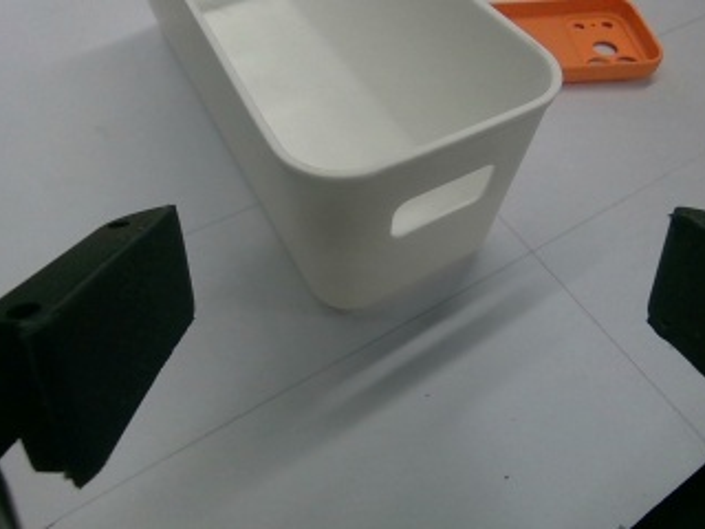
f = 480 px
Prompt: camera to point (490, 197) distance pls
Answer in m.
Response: 0.174 meters

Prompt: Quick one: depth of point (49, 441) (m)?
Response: 0.063 meters

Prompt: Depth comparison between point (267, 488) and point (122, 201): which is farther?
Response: Point (122, 201)

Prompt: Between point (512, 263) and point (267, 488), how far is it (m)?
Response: 0.139 meters

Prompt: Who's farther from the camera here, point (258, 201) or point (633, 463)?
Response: Point (258, 201)

